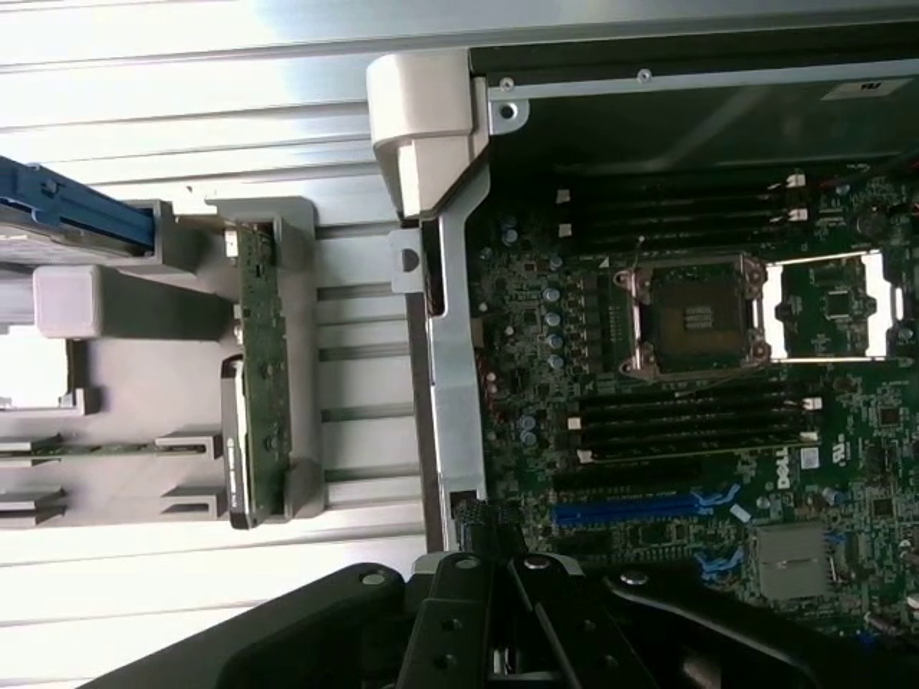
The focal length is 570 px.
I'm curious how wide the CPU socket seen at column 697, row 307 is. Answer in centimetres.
around 8.1cm

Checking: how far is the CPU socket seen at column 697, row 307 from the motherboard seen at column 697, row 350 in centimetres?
around 2.7cm

